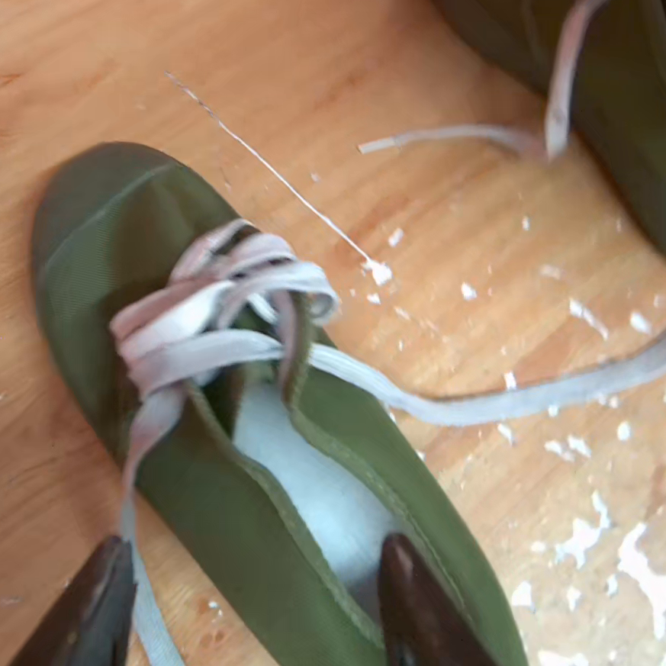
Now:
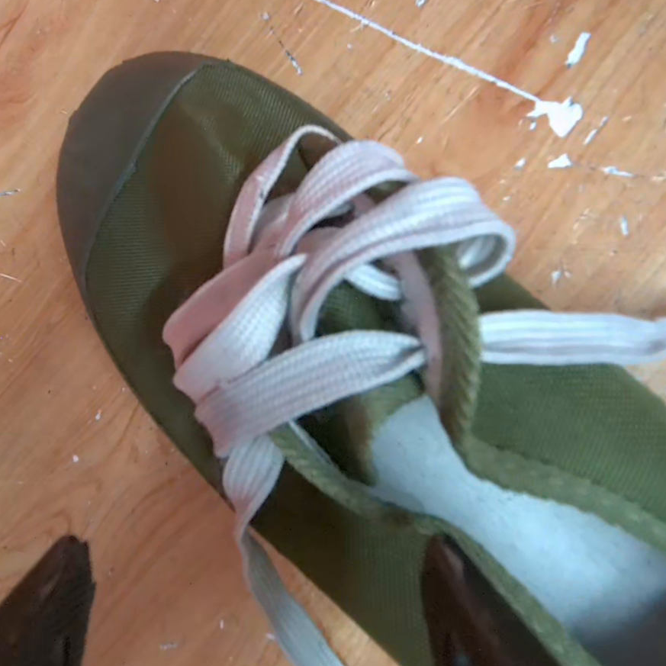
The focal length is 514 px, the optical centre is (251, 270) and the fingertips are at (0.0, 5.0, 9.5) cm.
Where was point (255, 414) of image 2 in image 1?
[181, 365]
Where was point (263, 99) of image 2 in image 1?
[212, 198]
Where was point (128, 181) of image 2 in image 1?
[99, 219]
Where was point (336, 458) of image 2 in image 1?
[216, 412]
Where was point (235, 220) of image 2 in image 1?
[184, 260]
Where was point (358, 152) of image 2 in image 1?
[273, 239]
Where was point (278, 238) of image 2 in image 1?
[215, 273]
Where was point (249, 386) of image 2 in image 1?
[181, 349]
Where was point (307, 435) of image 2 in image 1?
[201, 393]
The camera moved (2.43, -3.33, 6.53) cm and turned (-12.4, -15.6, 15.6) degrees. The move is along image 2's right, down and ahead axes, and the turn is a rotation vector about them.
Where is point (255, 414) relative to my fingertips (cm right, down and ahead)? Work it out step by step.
Match in image 1: (181, 365)
Lens distortion: small
Without the rotation = (181, 365) rotated by (12.4, 15.6, -15.6) degrees = (333, 250)
Shift in y = 250 - 414 = -164 px
Pixels from centre = 250 - 270 = -20 px
Depth = (focal length * move down - pixels from centre * move ahead) / shift = (514 * (-3.33) - (-20) * 6.53) / (-164) = (-1711.62 - (-130.6)) / (-164) = -1581.02 / (-164) = 9.6 cm
Right of the camera: about 0.1 cm
Down from the camera: about 2.5 cm
From the fingertips = (right, down, depth) - fingertips = (0.1, 2.5, 9.6) - (0.0, 5.0, 9.5) = (0.1, -2.5, 0.1) cm
Would the fingertips close on that exact spot? no
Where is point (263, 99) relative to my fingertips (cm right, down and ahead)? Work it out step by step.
Match in image 1: (212, 198)
Lens distortion: small
Without the rotation = (212, 198) rotated by (12.4, 15.6, -15.6) degrees = (318, 73)
Shift in x = 318 - 263 = 55 px
Pixels from centre = 318 - 251 = 67 px
Depth = (focal length * move right - pixels from centre * move ahead) / shift = (514 * 2.43 - 67 * 6.53) / 55 = (1249.02 - 437.51) / 55 = 811.51 / 55 = 14.8 cm
Right of the camera: about 0.3 cm
Down from the camera: about -4.6 cm
From the fingertips = (right, down, depth) - fingertips = (0.3, -4.6, 14.8) - (0.0, 5.0, 9.5) = (0.3, -9.6, 5.3) cm
Would the fingertips close on that exact spot? no
